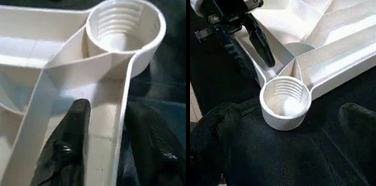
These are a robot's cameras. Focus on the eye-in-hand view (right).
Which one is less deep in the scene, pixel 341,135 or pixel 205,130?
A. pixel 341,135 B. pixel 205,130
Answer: B.
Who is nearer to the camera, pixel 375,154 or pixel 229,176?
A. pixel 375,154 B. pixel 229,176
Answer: A.
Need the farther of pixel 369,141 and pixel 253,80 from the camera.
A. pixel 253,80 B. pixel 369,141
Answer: A.
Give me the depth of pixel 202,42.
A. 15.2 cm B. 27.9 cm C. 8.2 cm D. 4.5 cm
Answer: B.
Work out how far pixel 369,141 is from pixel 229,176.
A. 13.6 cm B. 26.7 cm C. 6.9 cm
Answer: A.
